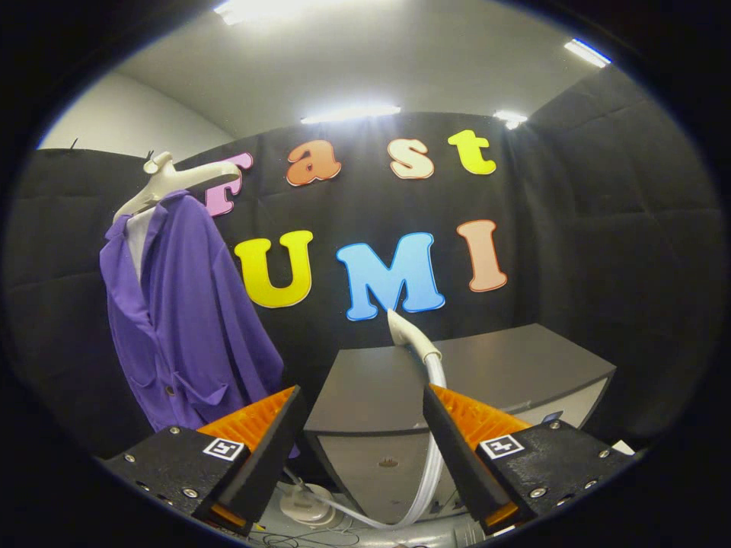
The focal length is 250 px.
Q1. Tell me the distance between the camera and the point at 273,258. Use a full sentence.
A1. The distance between the camera and the point at 273,258 comes out to 87 cm.

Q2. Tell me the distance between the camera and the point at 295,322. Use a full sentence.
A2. The distance between the camera and the point at 295,322 comes out to 85 cm.

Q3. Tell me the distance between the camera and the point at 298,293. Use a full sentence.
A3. The distance between the camera and the point at 298,293 comes out to 86 cm.

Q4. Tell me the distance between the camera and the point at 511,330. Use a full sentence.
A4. The distance between the camera and the point at 511,330 comes out to 52 cm.

